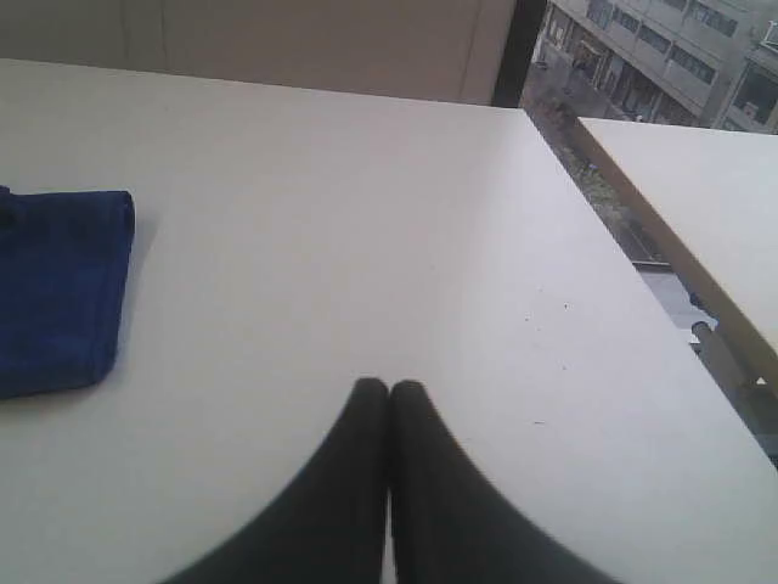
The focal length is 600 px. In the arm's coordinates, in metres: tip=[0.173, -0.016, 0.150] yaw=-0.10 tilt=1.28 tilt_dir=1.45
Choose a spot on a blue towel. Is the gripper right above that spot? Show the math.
Blue towel: pixel (55, 293)
Going straight down, the gripper lands: below the picture
Gap right in the picture ≈ -0.172 m
Gap up in the picture ≈ 0.185 m
Picture right, in the arm's axes = (cos(yaw), sin(yaw)) = (cos(-0.10), sin(-0.10)) = (0.995, -0.100)
Picture up, in the arm's axes = (-sin(yaw), cos(yaw)) = (0.100, 0.995)
Move = gap right · picture right + gap up · picture up = -0.172 · (0.995, -0.100) + 0.185 · (0.100, 0.995) = (-0.153, 0.201) m
Goal = tip + move = (0.173, -0.016) + (-0.153, 0.201) = (0.020, 0.185) m
Length of the move = √((-0.153)² + 0.201²) = 0.253 m
Lined up (within 0.02 m)? 0.253 ≥ 0.02, so no
